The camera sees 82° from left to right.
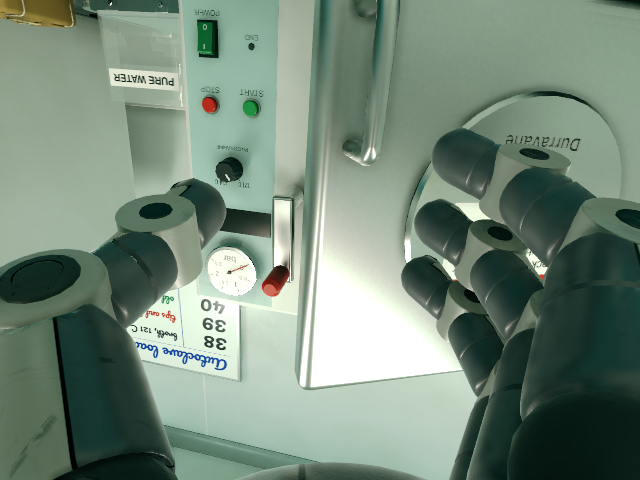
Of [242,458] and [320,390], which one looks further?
[242,458]

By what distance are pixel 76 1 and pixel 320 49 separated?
74.9 cm

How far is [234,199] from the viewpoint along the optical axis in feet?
1.594

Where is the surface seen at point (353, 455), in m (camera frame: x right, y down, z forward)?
(0.132, 0.850, 1.460)

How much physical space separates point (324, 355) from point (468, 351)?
20.5 centimetres

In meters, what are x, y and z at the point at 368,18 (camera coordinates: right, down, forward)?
(0.030, -0.137, 0.230)

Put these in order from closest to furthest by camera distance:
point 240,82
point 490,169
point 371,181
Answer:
point 490,169
point 371,181
point 240,82

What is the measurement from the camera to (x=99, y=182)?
0.918m

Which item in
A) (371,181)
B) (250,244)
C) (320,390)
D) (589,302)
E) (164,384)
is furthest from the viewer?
(164,384)

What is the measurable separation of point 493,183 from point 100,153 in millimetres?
1006

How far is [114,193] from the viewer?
974 mm

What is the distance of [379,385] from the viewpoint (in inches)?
51.66

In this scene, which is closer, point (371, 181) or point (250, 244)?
point (371, 181)

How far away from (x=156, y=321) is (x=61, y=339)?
146.1 centimetres

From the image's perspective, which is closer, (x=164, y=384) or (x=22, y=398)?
(x=22, y=398)

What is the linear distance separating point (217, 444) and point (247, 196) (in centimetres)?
148.1

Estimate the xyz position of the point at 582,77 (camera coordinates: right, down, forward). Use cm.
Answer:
(19.8, -12.3, 28.0)

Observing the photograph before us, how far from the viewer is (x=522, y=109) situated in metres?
0.269

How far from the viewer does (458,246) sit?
140mm

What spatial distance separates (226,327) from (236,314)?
0.243 ft

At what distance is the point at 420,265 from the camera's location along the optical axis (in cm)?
16.8

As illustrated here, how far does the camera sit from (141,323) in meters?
1.414

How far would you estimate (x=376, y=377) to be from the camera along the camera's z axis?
0.350 metres
